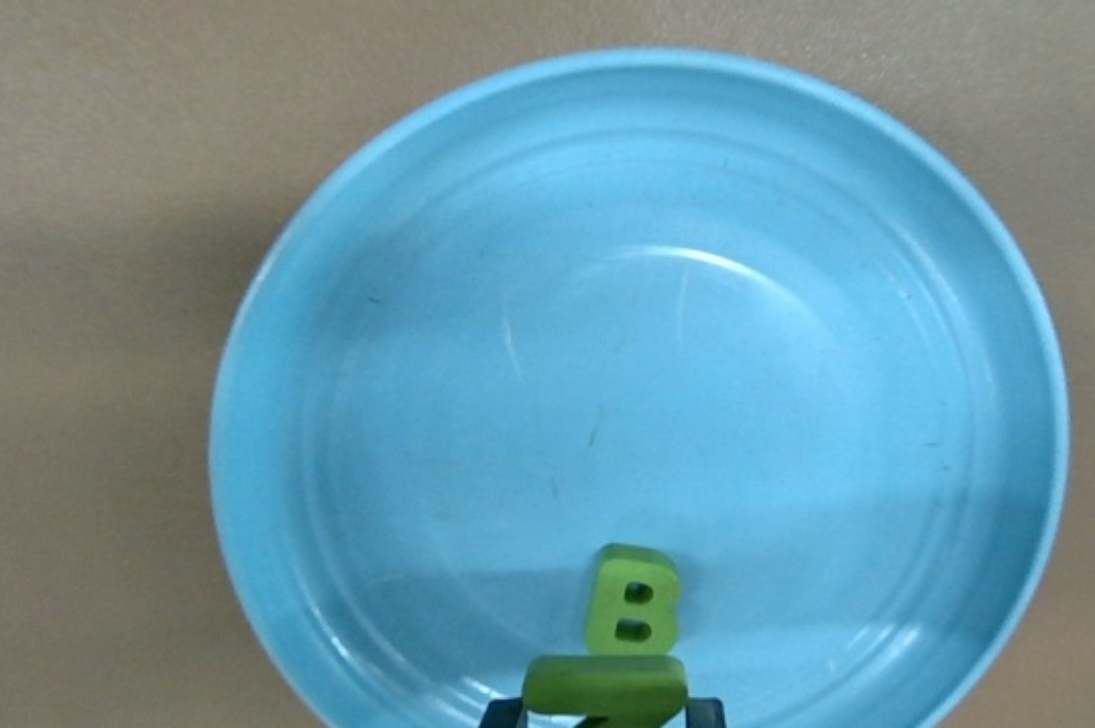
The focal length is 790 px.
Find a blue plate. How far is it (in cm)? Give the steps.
Position in the image: (676, 304)
Edge pixels: (217, 400), (1067, 437)
Span in the image = sqrt((1067 - 217)^2 + (437 - 400)^2) = 851 px
Real span ≈ 18.9 cm
Depth = focal length * real span / span in the image = 790 * 18.9 / 851 = 17.5 cm
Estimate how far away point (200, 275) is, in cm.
18.1
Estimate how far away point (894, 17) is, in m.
0.173
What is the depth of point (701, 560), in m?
0.210
